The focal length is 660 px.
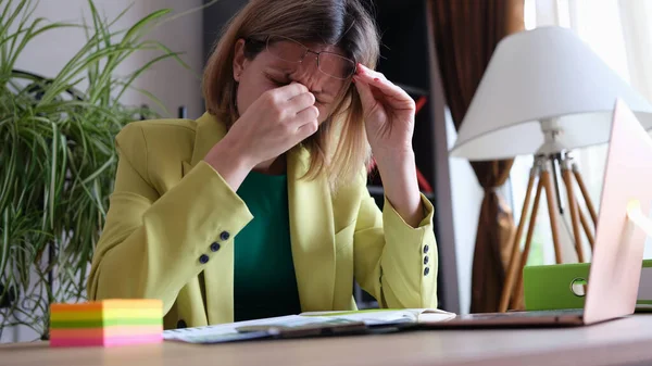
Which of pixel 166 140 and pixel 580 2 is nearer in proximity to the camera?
pixel 166 140

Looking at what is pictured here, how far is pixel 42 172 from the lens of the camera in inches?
60.2

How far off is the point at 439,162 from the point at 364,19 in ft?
5.19

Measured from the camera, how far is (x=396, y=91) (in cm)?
112

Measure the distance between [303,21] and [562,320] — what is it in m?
0.74

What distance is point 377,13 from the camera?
278 centimetres

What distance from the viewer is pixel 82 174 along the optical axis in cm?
162

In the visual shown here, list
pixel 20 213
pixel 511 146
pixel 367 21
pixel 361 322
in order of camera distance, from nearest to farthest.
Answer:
pixel 361 322, pixel 367 21, pixel 20 213, pixel 511 146

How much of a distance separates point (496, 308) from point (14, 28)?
185 centimetres

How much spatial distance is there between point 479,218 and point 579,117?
0.62 m

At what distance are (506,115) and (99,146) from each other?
104cm

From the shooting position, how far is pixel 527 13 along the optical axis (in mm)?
2420

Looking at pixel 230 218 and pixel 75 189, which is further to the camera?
pixel 75 189

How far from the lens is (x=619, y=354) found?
36 cm

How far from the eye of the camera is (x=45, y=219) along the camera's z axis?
4.94ft

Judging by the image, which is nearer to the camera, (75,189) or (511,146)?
(75,189)

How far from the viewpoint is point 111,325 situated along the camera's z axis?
50 centimetres

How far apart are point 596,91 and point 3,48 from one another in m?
1.46

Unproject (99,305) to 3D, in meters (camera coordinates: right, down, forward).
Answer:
(-0.17, 0.09, 0.51)

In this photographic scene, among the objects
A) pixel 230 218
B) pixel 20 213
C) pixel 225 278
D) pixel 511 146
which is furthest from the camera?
pixel 511 146

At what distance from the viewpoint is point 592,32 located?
210 cm

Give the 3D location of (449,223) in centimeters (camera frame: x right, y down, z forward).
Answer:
(51, 17, 272)

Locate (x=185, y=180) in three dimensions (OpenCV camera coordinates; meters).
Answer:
(-0.17, 0.00, 0.78)
